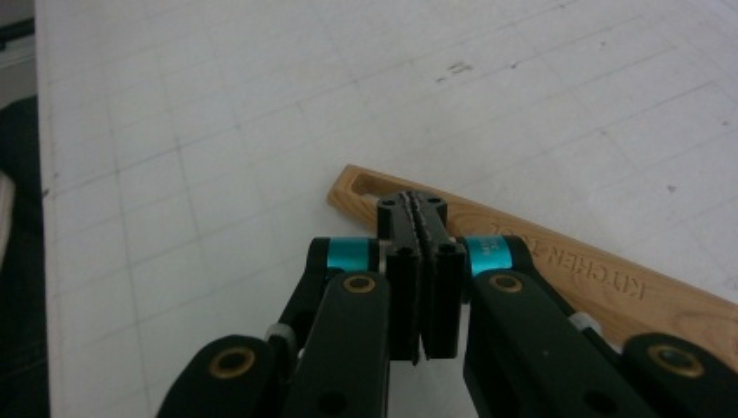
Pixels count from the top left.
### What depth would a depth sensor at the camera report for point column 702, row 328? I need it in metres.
0.081 meters from the camera.

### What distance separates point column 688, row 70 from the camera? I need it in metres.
That's 0.139 meters.

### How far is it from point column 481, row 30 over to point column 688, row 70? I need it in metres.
Just about 0.077 meters.

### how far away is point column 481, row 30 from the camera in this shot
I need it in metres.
Roughly 0.155 meters from the viewpoint.

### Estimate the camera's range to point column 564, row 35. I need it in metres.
Point column 564, row 35 sits about 0.150 meters away.

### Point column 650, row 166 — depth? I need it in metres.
Its depth is about 0.125 meters.

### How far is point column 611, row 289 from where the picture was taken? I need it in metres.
Somewhere near 0.085 meters.

